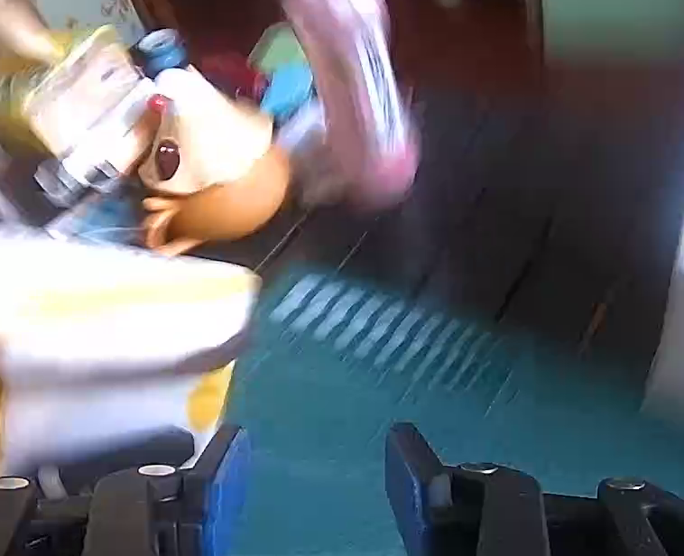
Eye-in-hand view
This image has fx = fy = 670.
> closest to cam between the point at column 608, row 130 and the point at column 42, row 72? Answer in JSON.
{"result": "point at column 42, row 72"}
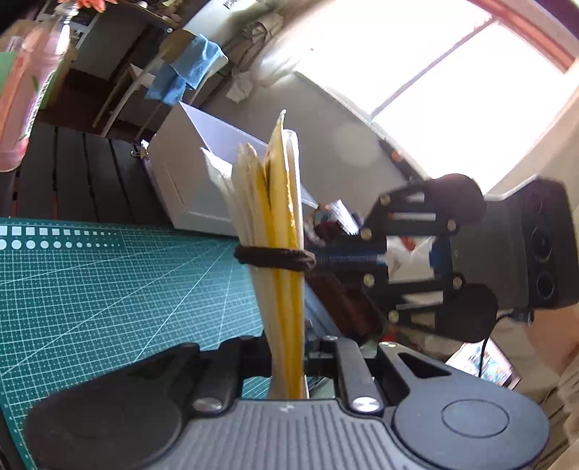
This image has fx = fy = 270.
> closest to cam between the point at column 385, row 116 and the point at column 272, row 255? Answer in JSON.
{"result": "point at column 272, row 255"}
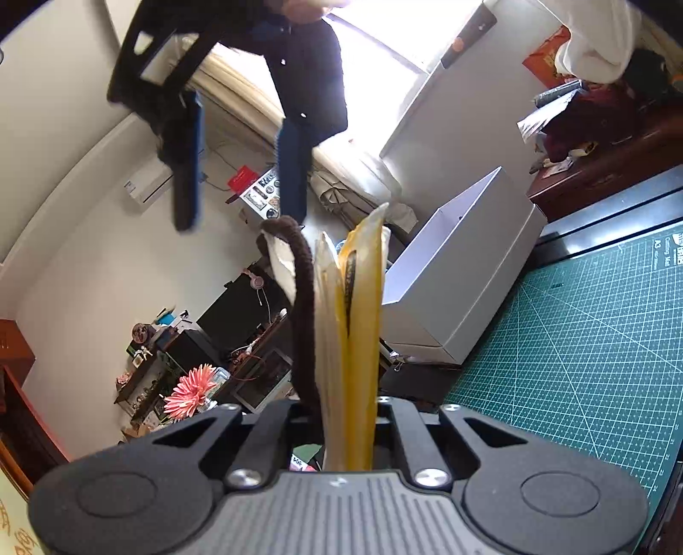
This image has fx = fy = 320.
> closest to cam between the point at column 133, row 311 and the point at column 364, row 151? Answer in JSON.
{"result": "point at column 364, row 151"}
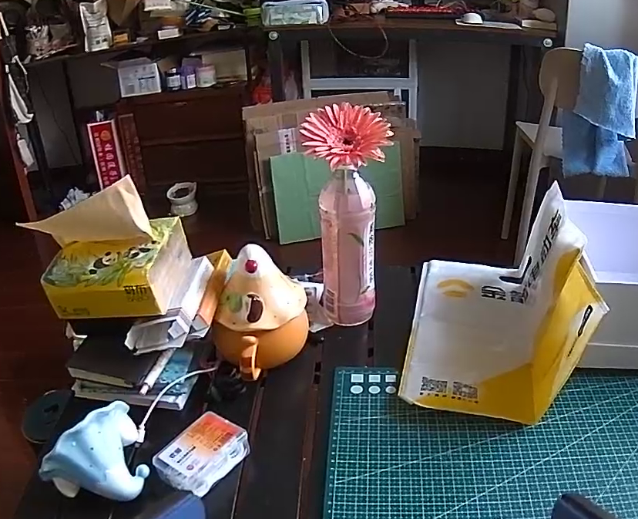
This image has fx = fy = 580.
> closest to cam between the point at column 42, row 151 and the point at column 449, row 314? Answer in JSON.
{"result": "point at column 449, row 314"}
